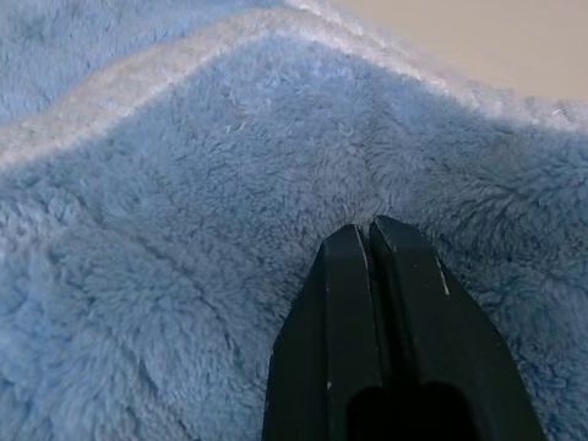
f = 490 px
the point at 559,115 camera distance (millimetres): 94
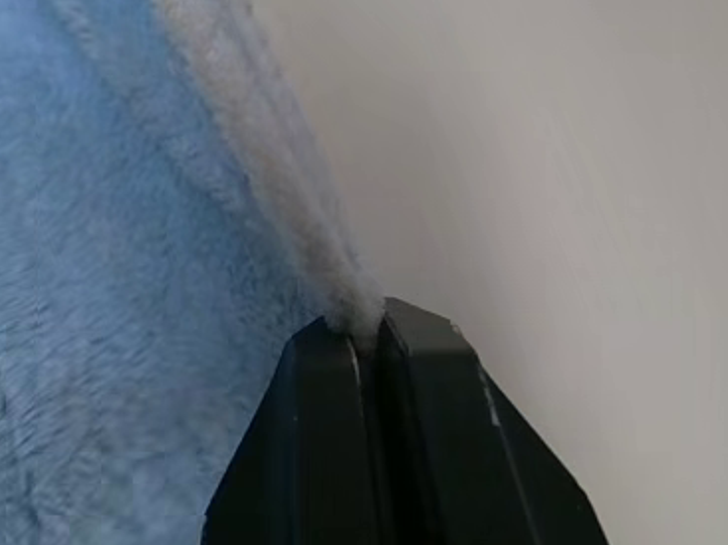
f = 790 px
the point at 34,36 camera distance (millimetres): 105
